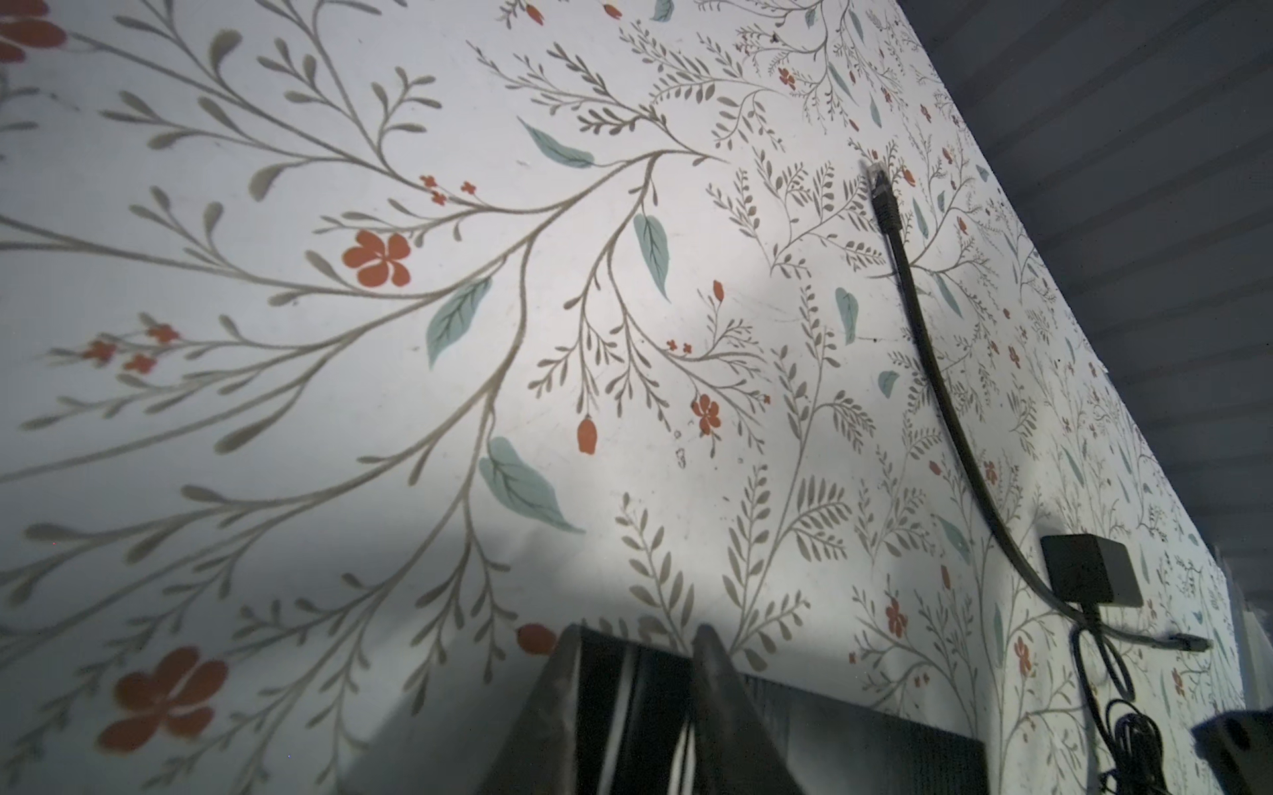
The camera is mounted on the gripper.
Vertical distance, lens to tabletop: 0.12m
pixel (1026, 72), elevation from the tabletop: 0.05m
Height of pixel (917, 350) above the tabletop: 0.00m
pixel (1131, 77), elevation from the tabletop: 0.10m
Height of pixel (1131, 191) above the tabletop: 0.07m
